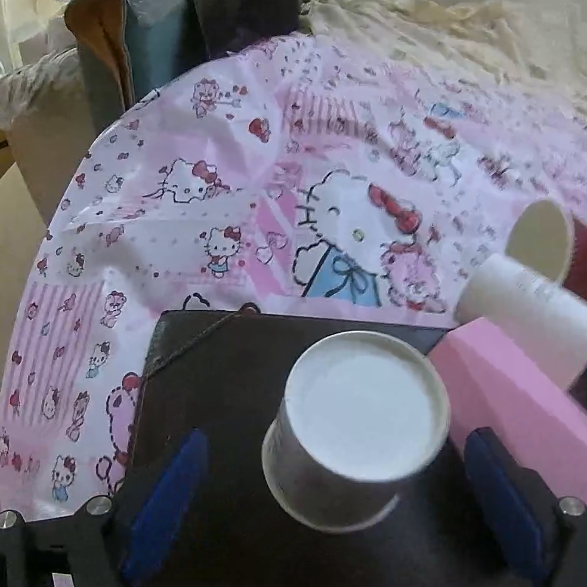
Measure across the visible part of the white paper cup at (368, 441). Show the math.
True size ~ 4.8 cm
Opposite edges: (283, 392), (421, 472)
Size in the image = sqrt((421 - 283)**2 + (472 - 392)**2) = 160 px
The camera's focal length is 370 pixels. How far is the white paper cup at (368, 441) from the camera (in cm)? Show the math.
Distance = focal length * true size / size in the image = 370 * 4.8 / 160 = 11.1 cm
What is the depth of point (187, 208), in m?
0.24
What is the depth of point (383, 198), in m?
0.28
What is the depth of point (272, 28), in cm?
64.0
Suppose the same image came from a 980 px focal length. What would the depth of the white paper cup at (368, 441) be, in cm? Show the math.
Distance = focal length * true size / size in the image = 980 * 4.8 / 160 = 29.4 cm
